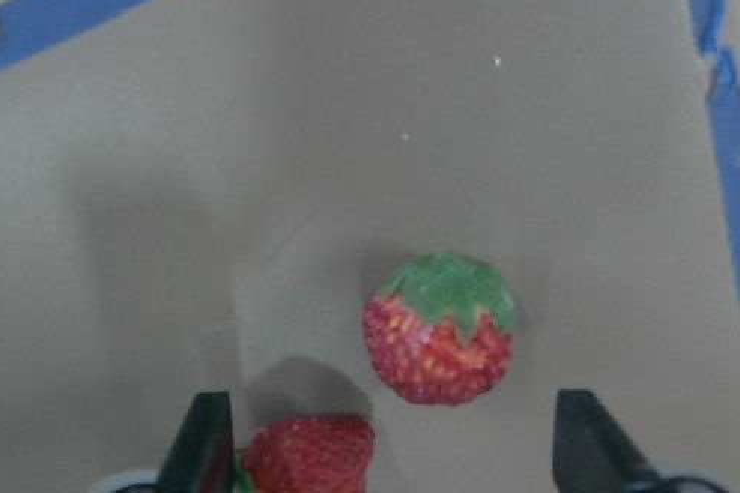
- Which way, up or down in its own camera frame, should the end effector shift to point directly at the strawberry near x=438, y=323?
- Up.
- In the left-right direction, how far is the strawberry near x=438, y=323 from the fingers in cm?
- Right by 0.7 centimeters.
